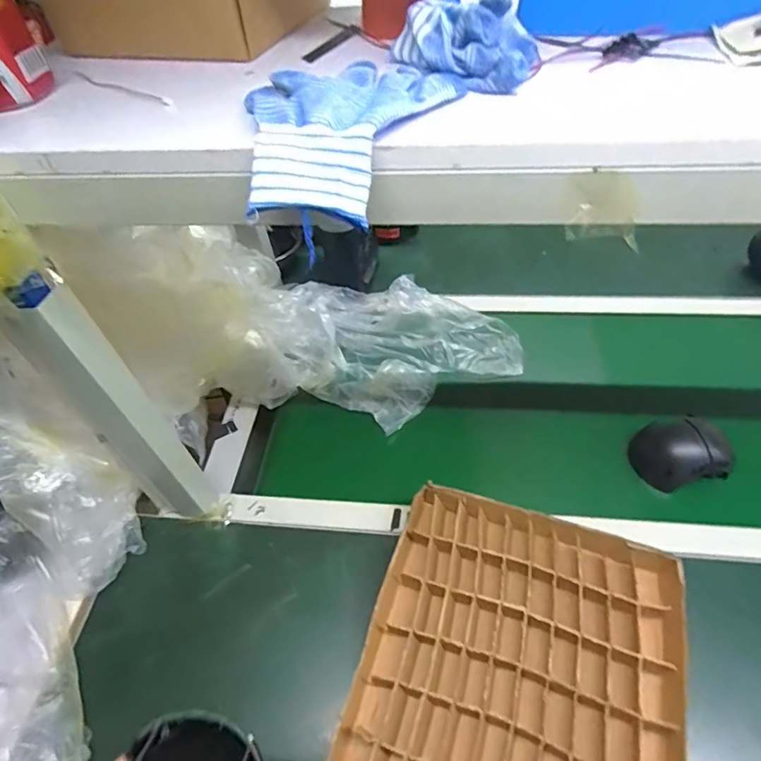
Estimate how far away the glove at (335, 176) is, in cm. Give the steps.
Edge pixels: (248, 94), (463, 94)
True size ≈ 14.8 cm
Size in the image = 463 - 248 = 215 px
Focal length ≈ 500 px
Depth = focal length * true size / size in the image = 500 * 14.8 / 215 = 34.4 cm
